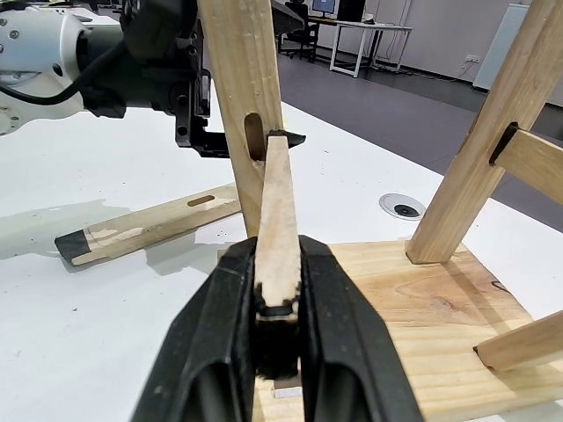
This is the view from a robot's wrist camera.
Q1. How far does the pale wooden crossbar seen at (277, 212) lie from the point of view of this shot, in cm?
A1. It's about 9.2 cm away.

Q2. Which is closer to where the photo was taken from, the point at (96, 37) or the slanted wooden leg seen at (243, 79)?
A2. That's the slanted wooden leg seen at (243, 79).

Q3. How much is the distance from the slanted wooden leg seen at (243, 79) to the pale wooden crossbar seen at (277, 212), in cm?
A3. About 9.0 cm, straight-line.

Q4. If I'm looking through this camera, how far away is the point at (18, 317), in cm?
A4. Depth: 19.1 cm.

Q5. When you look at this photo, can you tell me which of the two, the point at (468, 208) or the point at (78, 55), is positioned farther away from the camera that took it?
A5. the point at (468, 208)

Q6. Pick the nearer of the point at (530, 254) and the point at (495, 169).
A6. It looks like the point at (495, 169) is nearer.

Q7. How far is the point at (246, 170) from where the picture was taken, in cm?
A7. That's 16.6 cm.

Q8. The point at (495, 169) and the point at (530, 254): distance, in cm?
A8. They're about 17.0 cm apart.

